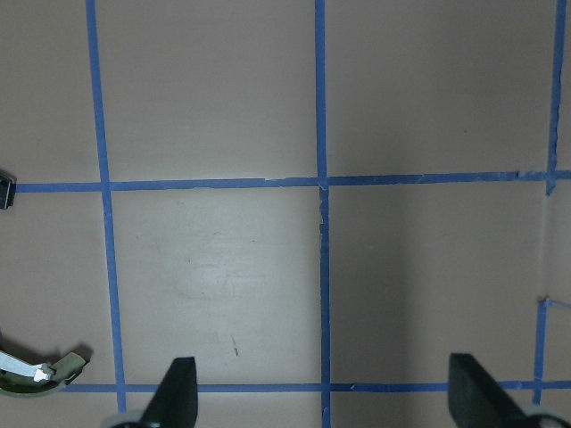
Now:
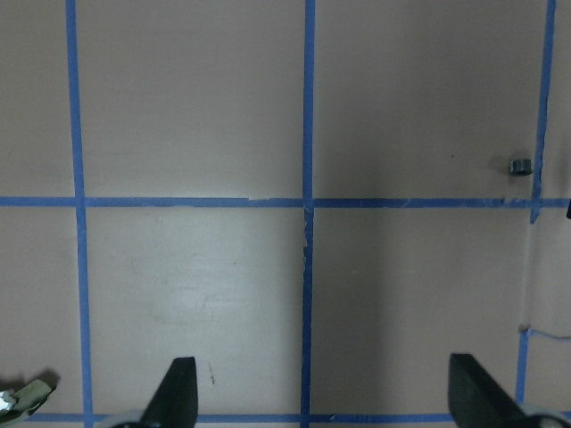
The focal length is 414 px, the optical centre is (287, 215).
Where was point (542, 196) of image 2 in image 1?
[558, 168]
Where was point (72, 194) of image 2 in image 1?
[98, 180]
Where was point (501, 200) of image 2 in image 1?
[516, 173]
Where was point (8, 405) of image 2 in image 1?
[47, 376]
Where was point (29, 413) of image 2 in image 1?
[66, 383]
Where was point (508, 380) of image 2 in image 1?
[526, 351]
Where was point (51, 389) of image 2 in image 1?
[85, 361]
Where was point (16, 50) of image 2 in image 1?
[40, 42]
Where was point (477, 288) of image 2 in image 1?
[492, 261]
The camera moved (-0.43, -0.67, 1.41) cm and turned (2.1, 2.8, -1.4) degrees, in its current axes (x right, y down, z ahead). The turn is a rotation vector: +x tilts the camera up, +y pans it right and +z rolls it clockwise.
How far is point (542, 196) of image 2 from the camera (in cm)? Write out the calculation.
Match in image 1: (558, 168)
Lens distortion: small
With the camera's turn undone = (558, 168) rotated by (-2.1, -2.8, 1.4) degrees = (530, 191)
Parallax in x = 530 - 542 = -12 px
Pixels from centre = 530 - 287 = 243 px
Depth = (focal length × move right - pixels from centre × move ahead) / parallax = (414 × (-0.43) - 243 × 1.41) / (-12) = (-178.02 - 342.63) / (-12) = -520.65 / (-12) = 43.4 cm
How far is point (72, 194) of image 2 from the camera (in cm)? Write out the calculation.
Match in image 1: (98, 180)
Lens distortion: small
With the camera's turn undone = (98, 180) rotated by (-2.1, -2.8, 1.4) degrees = (74, 190)
Parallax in y = 190 - 194 = -4 px, too small to triangulate
Depth ≈ 43.6 cm
